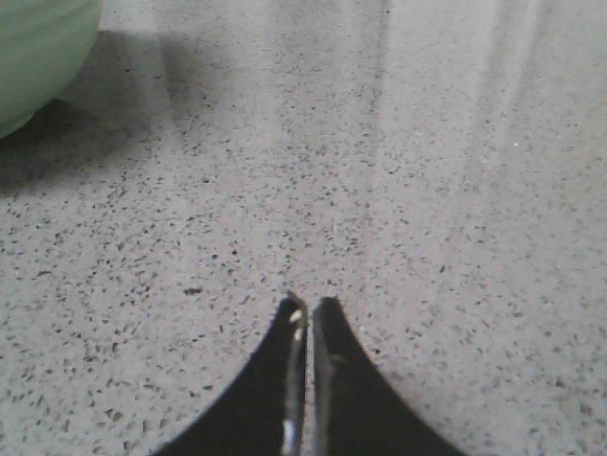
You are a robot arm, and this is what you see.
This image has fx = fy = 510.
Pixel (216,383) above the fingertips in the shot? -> no
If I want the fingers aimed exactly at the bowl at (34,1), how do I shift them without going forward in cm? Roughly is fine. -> 10 to the left; 7 up
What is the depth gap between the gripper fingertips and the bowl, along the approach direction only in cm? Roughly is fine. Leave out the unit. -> 11
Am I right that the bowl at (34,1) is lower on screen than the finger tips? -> no
